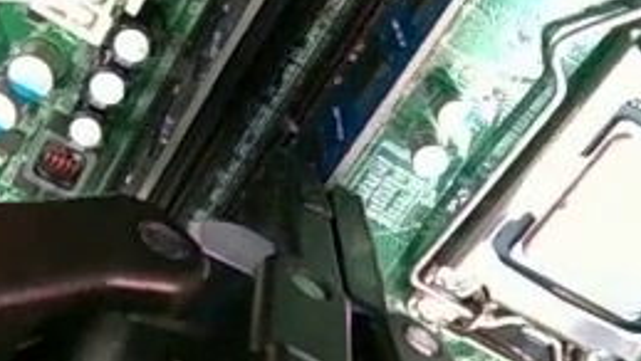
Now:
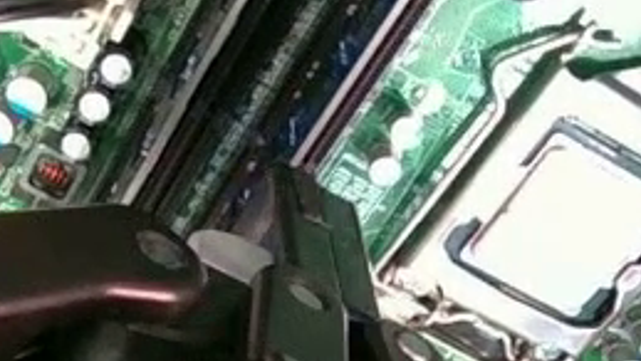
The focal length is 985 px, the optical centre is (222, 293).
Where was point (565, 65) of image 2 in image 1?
[635, 43]
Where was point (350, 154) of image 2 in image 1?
[390, 142]
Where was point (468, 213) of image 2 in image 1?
[521, 208]
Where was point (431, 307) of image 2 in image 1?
[476, 310]
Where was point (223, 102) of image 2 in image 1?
[251, 83]
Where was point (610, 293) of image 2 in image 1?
out of view
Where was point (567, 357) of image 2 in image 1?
out of view
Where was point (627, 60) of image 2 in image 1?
out of view
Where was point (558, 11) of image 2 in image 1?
out of view
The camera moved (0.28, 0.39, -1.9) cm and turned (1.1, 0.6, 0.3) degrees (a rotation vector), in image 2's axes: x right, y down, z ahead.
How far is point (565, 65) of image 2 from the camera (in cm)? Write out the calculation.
Match in image 1: (635, 43)
Lens distortion: small
With the camera's turn undone = (635, 43) rotated by (-1.1, -0.6, -0.3) degrees = (620, 62)
Parallax in x = 620 - 565 = 55 px
Pixels from centre = 620 - 222 = 398 px
Depth = (focal length * move right - pixels from centre * move ahead) / parallax = (985 * 0.28 - 398 * (-1.9)) / 55 = (275.8 - (-756.2)) / 55 = 1032 / 55 = 18.8 cm
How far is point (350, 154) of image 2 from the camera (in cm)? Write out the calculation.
Match in image 1: (390, 142)
Lens distortion: small
With the camera's turn undone = (390, 142) rotated by (-1.1, -0.6, -0.3) degrees = (378, 161)
Parallax in x = 378 - 350 = 28 px
Pixels from centre = 378 - 222 = 156 px
Depth = (focal length * move right - pixels from centre * move ahead) / parallax = (985 * 0.28 - 156 * (-1.9)) / 28 = (275.8 - (-296.4)) / 28 = 572.2 / 28 = 20.4 cm
